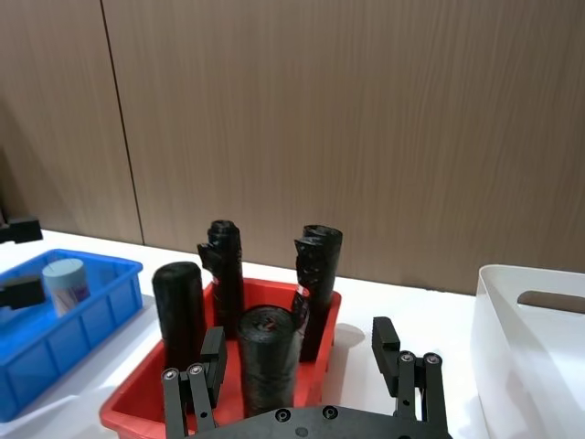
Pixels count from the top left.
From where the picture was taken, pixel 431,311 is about 0.546 meters away.
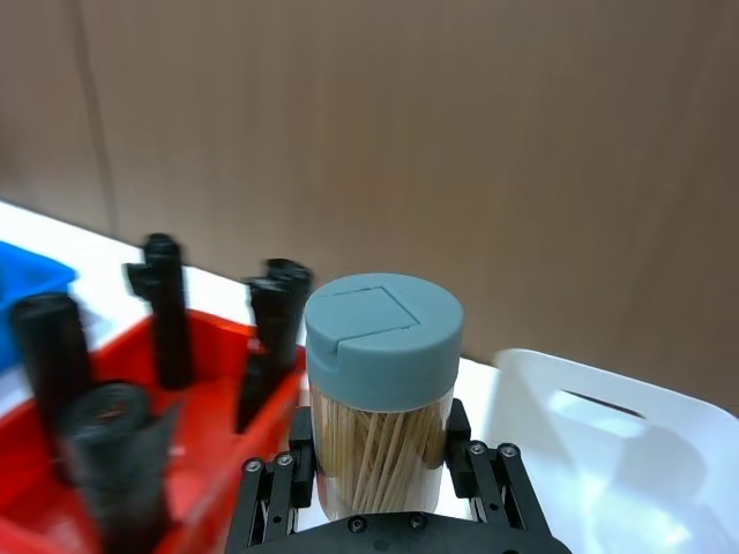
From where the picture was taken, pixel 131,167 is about 0.650 meters away.
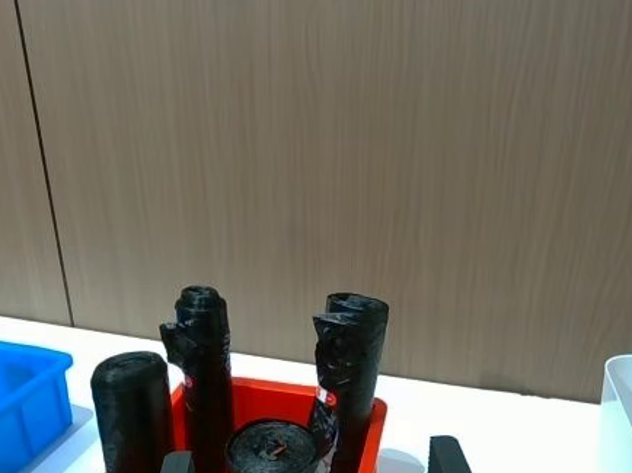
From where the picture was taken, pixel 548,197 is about 0.538 meters away.
